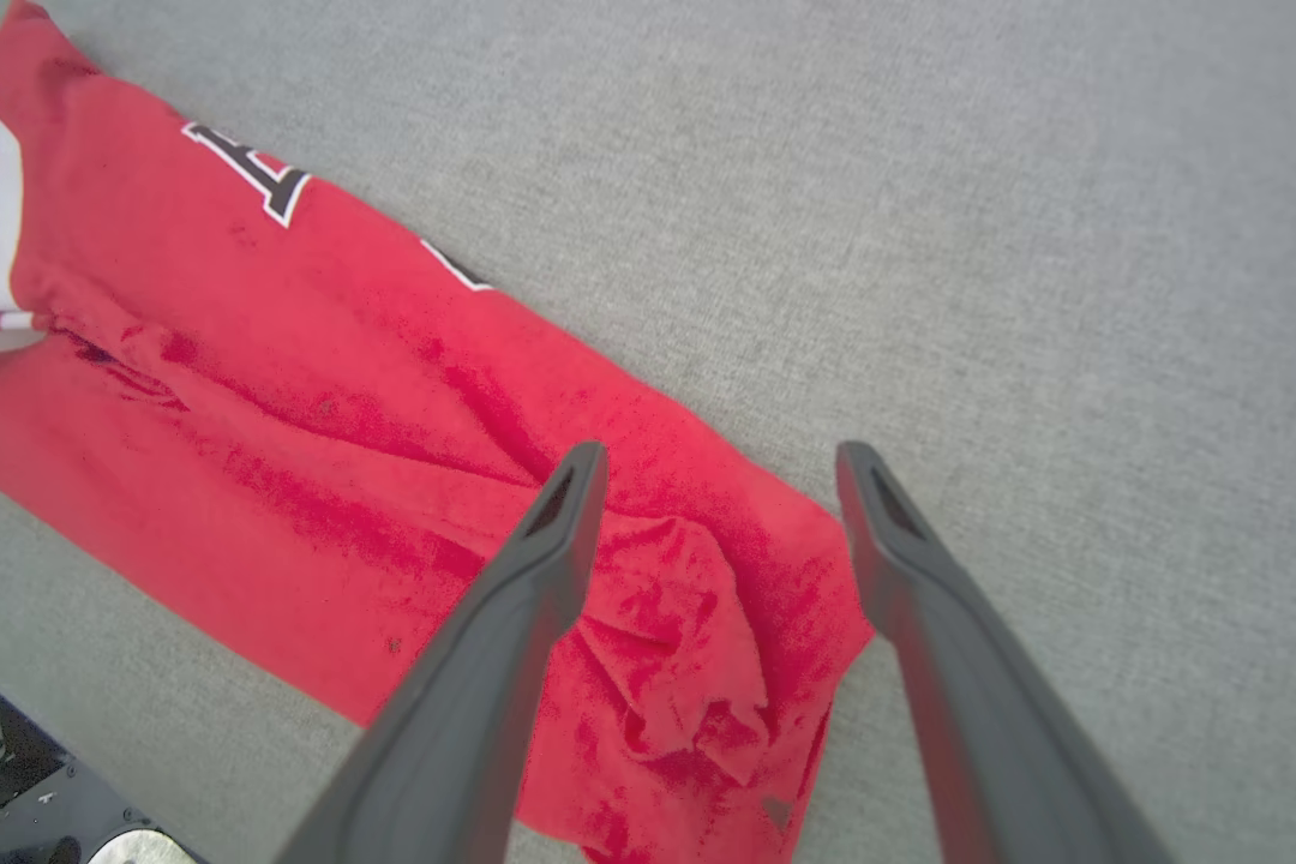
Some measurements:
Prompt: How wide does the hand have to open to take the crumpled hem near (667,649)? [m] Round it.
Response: 0.04

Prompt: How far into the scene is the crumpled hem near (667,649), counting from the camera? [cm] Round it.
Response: 15

